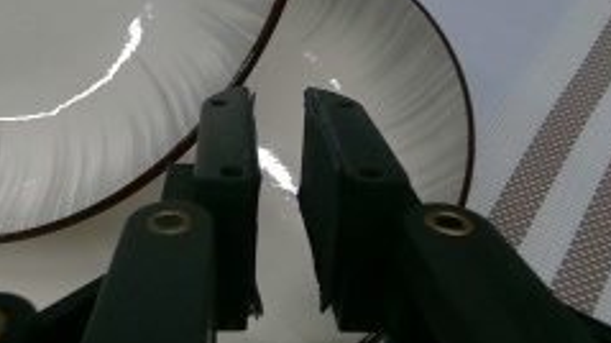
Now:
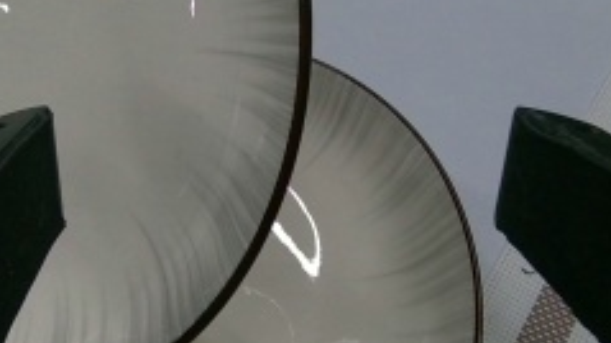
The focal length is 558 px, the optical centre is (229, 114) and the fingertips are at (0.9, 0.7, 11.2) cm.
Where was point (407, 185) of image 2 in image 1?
[403, 47]
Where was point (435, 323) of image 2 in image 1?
[428, 160]
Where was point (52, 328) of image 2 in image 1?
[52, 163]
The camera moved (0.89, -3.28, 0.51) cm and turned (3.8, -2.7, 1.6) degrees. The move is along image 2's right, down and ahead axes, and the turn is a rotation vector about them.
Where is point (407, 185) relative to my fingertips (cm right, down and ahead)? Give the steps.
In image 1: (403, 47)
Lens distortion: small
Corrected for the turn = (403, 47) rotated by (-3.8, 2.7, -1.6) degrees = (430, 78)
Disparity in y = 78 − 185 = -107 px
Pixels from centre = 78 − 114 = -36 px
Depth = (focal length × move down − pixels from centre × move ahead) ÷ disparity = (558 × (-3.28) − (-36) × 0.51) ÷ (-107) = (-1830.24 − (-18.36)) ÷ (-107) = -1811.88 ÷ (-107) = 16.9 cm
Right of the camera = (x − centre x) × depth ÷ focal length = (407 − 229) × 16.9 ÷ 558 = 5.4 cm
Down from the camera = (y − centre y) × depth ÷ focal length = (185 − 114) × 16.9 ÷ 558 = 2.2 cm
From the fingertips = (right, down, depth) − fingertips = (5.4, 2.2, 16.9) − (0.9, 0.7, 11.2) = (4.5, 1.5, 5.7) cm
Would closing now pinch that exact spot? no
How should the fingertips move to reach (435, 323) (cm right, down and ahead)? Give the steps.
In image 1: (428, 160)
Lens distortion: small
Corrected for the turn = (428, 160) rotated by (-3.8, 2.7, -1.6) degrees = (462, 193)
Disparity in y = 193 − 323 = -130 px
Pixels from centre = 193 − 114 = 79 px
Depth = (focal length × move down − pixels from centre × move ahead) ÷ disparity = (558 × (-3.28) − 79 × 0.51) ÷ (-130) = (-1830.24 − 40.29) ÷ (-130) = -1870.53 ÷ (-130) = 14.4 cm
Right of the camera = (x − centre x) × depth ÷ focal length = (435 − 229) × 14.4 ÷ 558 = 5.3 cm
Down from the camera = (y − centre y) × depth ÷ focal length = (323 − 114) × 14.4 ÷ 558 = 5.4 cm
From the fingertips = (right, down, depth) − fingertips = (5.3, 5.4, 14.4) − (0.9, 0.7, 11.2) = (4.4, 4.7, 3.2) cm
Would closing now pinch that exact spot? no
